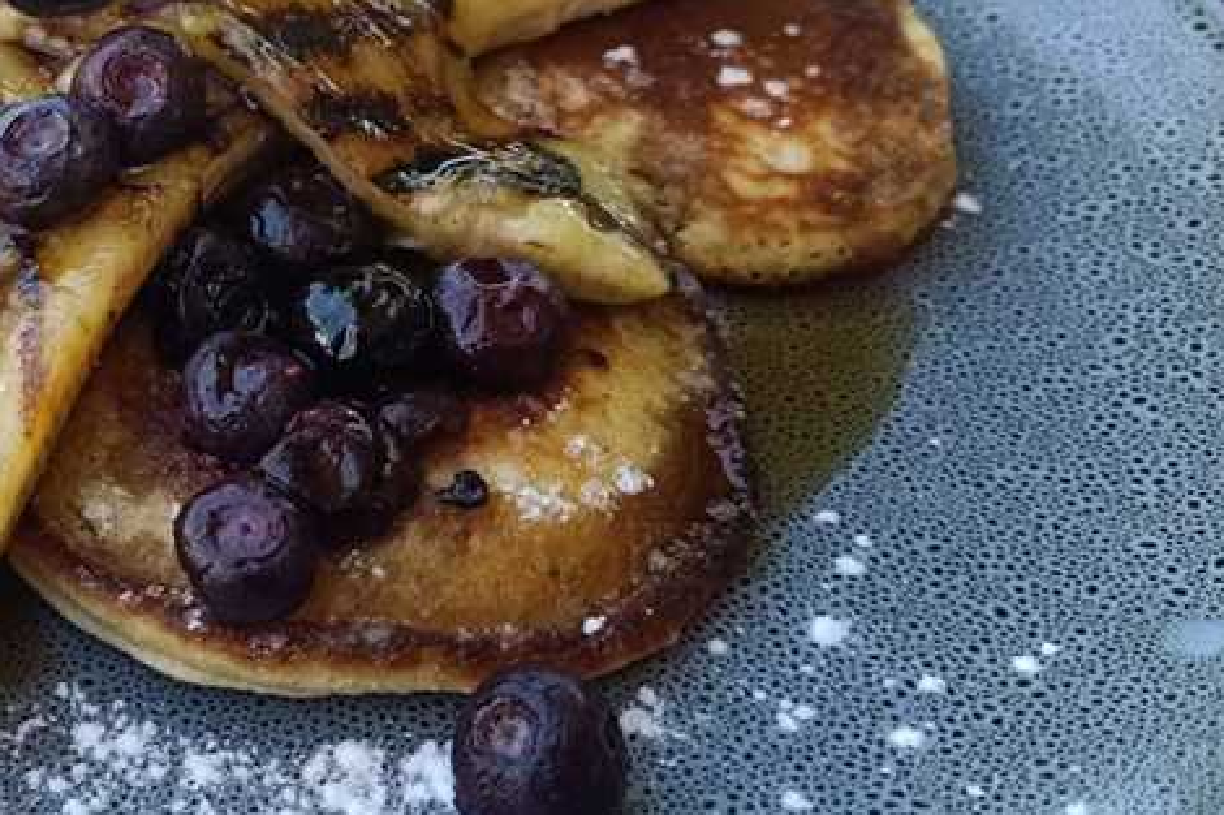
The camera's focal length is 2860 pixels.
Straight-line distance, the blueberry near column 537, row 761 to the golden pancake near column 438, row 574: 3.0 centimetres.
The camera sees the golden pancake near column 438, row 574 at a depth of 31.6 centimetres.
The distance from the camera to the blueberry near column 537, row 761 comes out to 29.3 centimetres.
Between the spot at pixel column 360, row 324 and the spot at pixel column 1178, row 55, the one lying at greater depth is the spot at pixel column 1178, row 55.
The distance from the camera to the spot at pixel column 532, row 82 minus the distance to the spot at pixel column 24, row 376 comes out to 7.7 centimetres.
